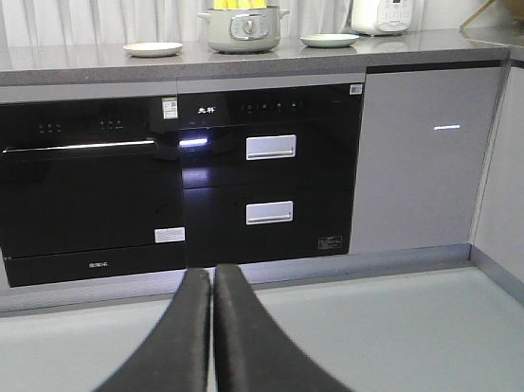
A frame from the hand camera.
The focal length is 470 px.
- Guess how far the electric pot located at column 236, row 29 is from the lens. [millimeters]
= 1459
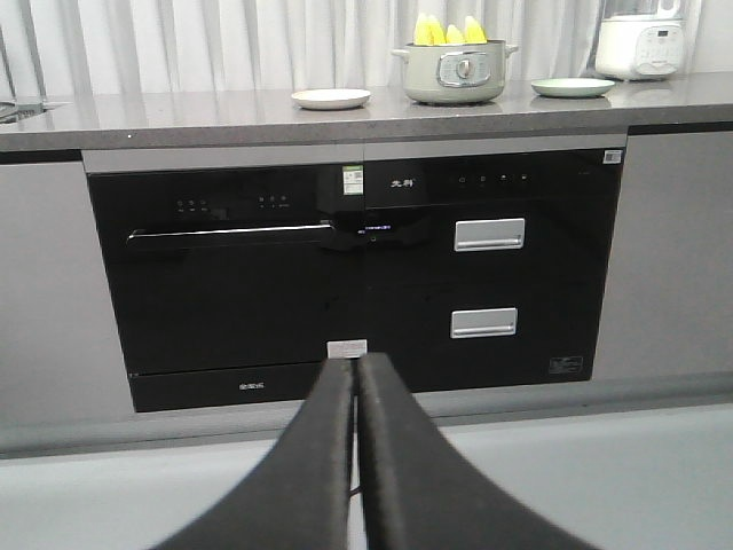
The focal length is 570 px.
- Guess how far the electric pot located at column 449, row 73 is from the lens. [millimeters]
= 1278
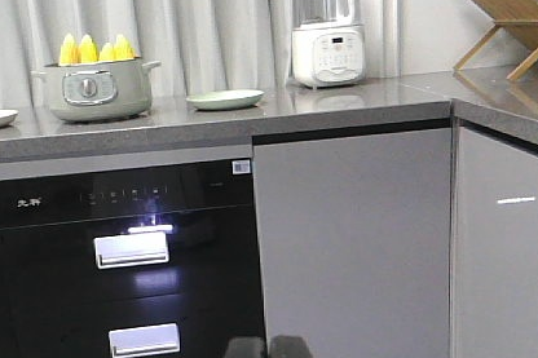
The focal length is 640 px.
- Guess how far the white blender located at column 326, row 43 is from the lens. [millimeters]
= 1811
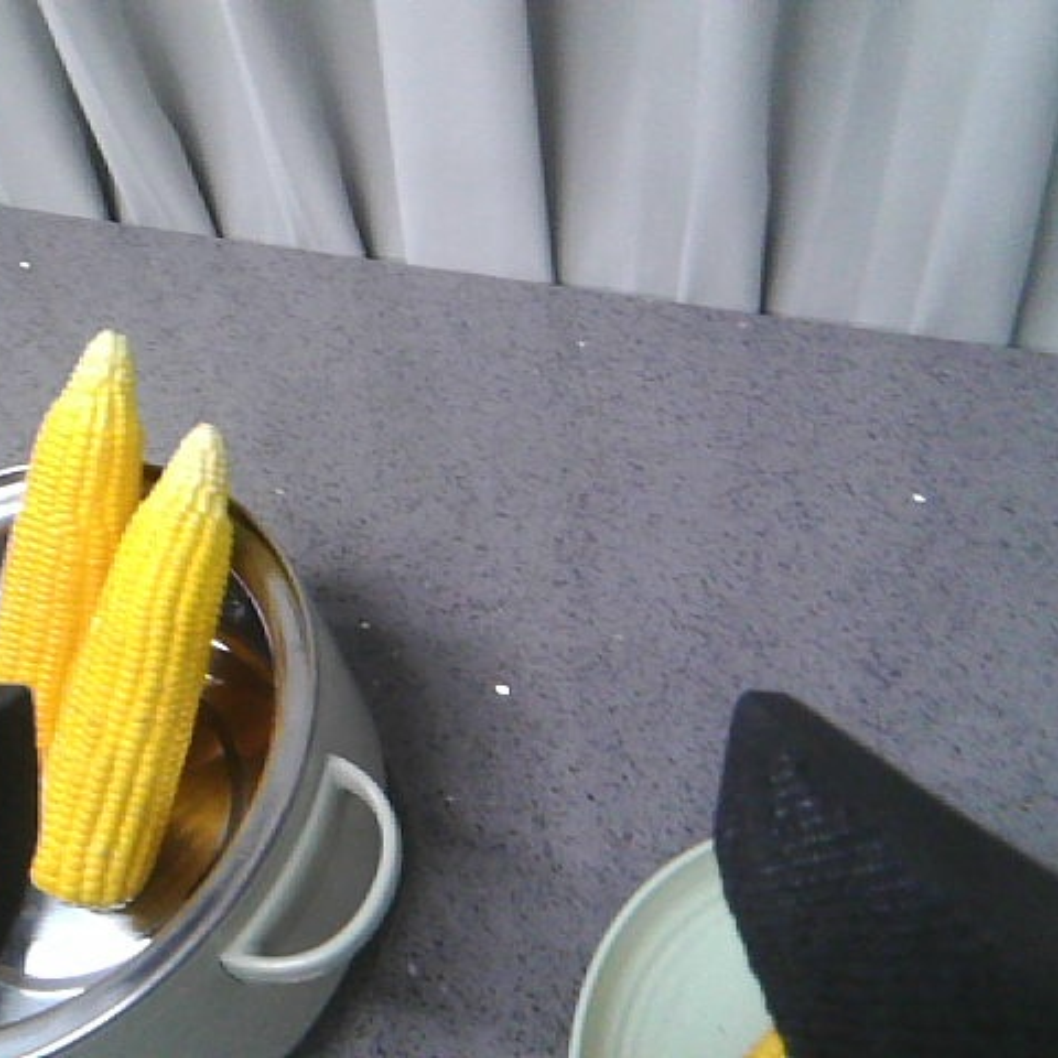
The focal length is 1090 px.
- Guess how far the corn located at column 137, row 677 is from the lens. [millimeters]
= 396
